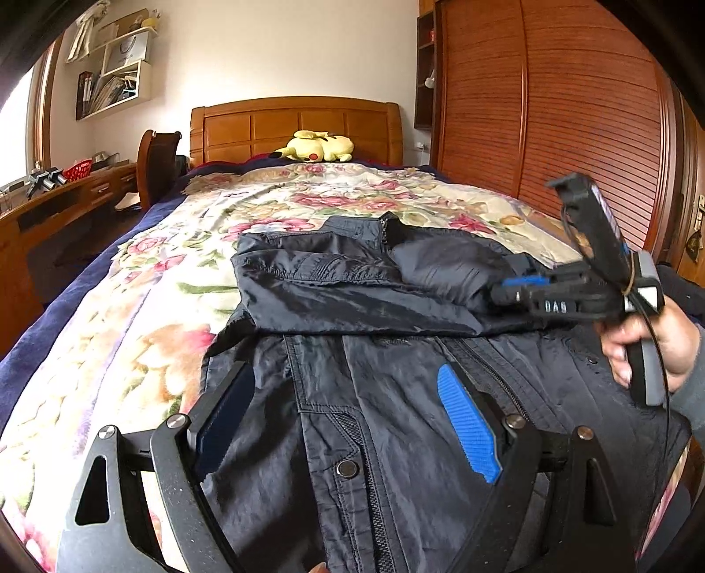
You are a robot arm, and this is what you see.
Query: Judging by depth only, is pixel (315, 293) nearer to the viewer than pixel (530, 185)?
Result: yes
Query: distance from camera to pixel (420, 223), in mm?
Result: 657 mm
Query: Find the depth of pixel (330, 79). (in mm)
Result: 1385 mm
